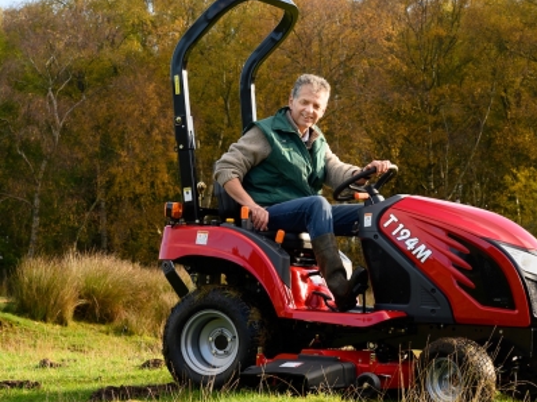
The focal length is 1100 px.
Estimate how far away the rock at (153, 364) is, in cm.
986.7
